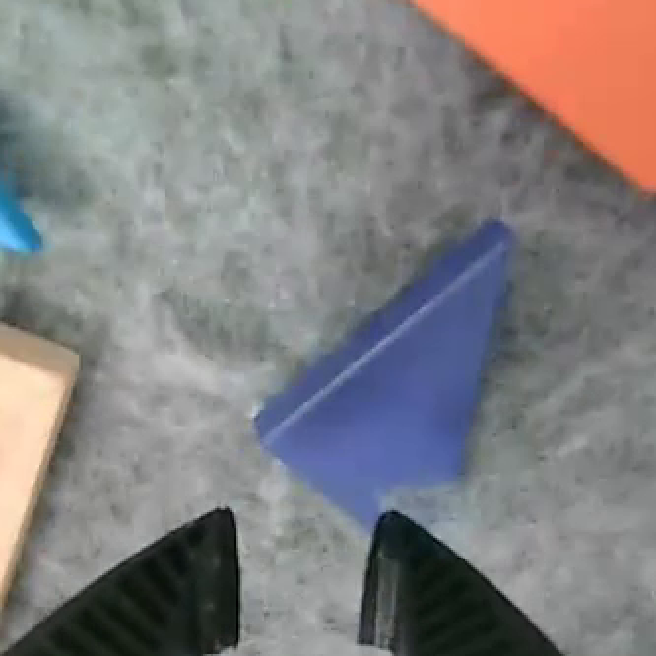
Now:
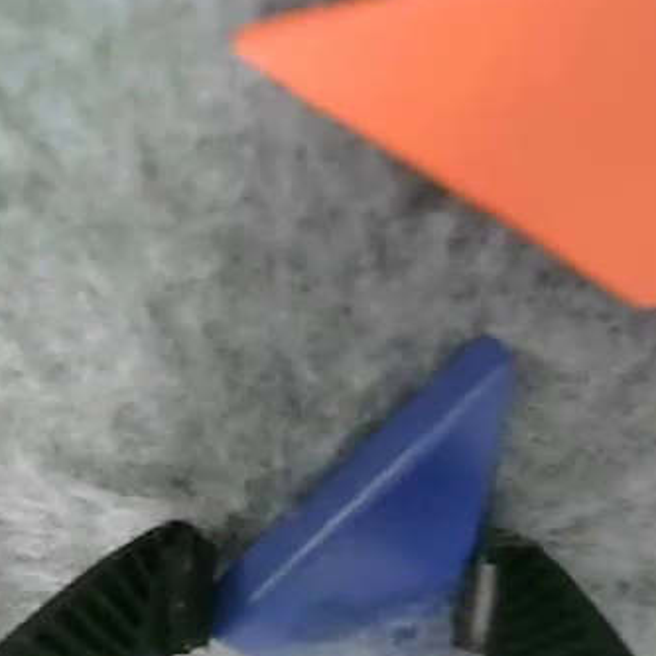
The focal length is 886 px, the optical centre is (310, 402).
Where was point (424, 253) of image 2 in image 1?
[483, 143]
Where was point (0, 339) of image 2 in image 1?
[148, 186]
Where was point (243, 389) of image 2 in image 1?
[331, 242]
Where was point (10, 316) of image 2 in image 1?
[160, 167]
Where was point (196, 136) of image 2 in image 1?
[324, 34]
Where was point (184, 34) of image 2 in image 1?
out of view
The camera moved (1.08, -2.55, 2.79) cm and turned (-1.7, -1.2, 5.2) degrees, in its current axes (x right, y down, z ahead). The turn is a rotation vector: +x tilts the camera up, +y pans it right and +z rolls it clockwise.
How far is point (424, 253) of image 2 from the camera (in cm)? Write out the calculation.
Same point in image 1: (483, 143)
Lens distortion: small
Without the rotation = (483, 143) rotated by (1.7, 1.2, -5.2) degrees = (478, 97)
Parallax in y = 97 − 253 = -156 px
Pixels from centre = 97 − 402 = -305 px
Depth = (focal length × move down − pixels from centre × move ahead) ÷ parallax = (886 × (-2.55) − (-305) × 2.79) ÷ (-156) = (-2259.3 − (-850.95)) ÷ (-156) = -1408.35 ÷ (-156) = 9.0 cm
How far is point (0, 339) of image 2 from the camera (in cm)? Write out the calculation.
Same point in image 1: (148, 186)
Lens distortion: small
Without the rotation = (148, 186) rotated by (1.7, 1.2, -5.2) degrees = (146, 174)
Parallax in y = 174 − 339 = -165 px
Pixels from centre = 174 − 402 = -228 px
Depth = (focal length × move down − pixels from centre × move ahead) ÷ parallax = (886 × (-2.55) − (-228) × 2.79) ÷ (-165) = (-2259.3 − (-636.12)) ÷ (-165) = -1623.18 ÷ (-165) = 9.8 cm
